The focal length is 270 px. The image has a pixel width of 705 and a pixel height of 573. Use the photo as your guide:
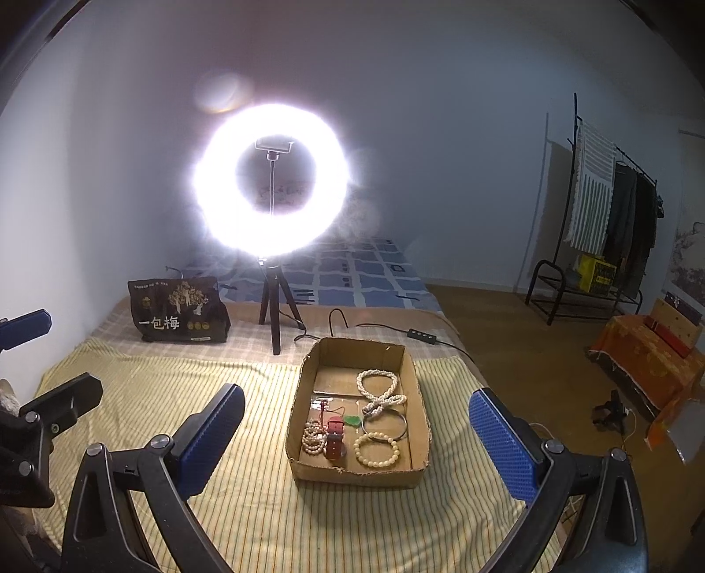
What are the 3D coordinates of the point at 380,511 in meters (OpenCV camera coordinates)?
(0.031, 0.250, 0.261)

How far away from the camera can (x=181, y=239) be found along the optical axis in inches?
37.38

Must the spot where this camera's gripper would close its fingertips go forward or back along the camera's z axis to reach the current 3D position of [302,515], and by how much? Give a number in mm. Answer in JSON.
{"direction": "forward", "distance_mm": 116}

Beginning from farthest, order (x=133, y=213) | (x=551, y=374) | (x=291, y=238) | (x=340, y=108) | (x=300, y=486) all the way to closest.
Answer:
(x=340, y=108), (x=551, y=374), (x=133, y=213), (x=291, y=238), (x=300, y=486)

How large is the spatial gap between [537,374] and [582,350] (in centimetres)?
57.2

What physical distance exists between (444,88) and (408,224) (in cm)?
103.3

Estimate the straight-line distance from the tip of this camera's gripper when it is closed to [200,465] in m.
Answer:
0.083

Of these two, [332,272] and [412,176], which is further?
[412,176]

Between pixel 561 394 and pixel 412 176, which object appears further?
pixel 412 176

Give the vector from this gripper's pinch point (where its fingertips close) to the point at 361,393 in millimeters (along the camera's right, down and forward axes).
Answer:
(10, 108, 307)

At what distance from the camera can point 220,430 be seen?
8.3cm

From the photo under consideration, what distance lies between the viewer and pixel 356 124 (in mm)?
1416

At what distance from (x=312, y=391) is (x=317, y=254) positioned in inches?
34.78

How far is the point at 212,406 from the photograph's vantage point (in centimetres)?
8.6

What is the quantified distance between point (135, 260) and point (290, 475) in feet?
2.694

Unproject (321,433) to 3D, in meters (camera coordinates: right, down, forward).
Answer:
(-0.048, 0.183, 0.362)

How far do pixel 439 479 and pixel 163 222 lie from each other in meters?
1.114

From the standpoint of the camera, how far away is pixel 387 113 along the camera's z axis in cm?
138.7

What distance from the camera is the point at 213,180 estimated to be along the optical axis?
402 millimetres

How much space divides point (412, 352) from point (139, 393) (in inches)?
22.25

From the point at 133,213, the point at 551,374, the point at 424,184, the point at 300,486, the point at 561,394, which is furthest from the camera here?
the point at 424,184

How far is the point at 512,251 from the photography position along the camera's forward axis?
6.037ft

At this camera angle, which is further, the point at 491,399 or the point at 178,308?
the point at 178,308

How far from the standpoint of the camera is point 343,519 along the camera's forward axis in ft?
0.815

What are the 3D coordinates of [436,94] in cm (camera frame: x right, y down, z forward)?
(53.6, -138.9, 131.9)

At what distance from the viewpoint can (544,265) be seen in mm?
1724

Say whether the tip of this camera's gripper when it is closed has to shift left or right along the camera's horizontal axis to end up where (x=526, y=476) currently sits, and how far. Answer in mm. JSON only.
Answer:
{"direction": "right", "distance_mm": 50}
